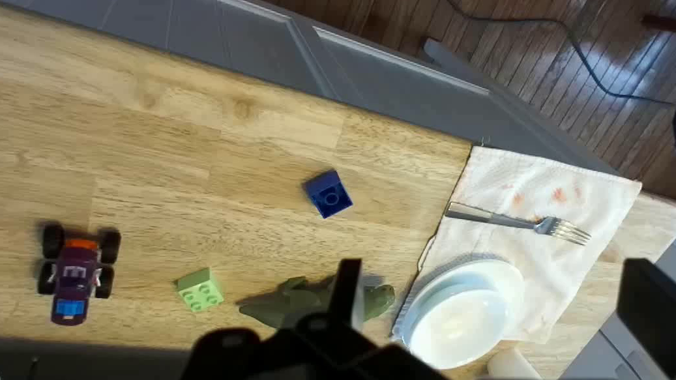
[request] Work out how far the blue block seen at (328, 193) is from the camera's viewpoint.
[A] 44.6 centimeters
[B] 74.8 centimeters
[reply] [A] 44.6 centimeters
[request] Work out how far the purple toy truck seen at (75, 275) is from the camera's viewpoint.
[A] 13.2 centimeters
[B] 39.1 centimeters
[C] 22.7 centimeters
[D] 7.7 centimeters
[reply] [B] 39.1 centimeters
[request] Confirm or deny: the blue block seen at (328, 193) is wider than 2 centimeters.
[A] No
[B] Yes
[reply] [B] Yes
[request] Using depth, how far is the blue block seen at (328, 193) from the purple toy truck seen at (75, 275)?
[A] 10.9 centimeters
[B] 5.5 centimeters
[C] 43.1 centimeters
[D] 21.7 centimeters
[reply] [D] 21.7 centimeters
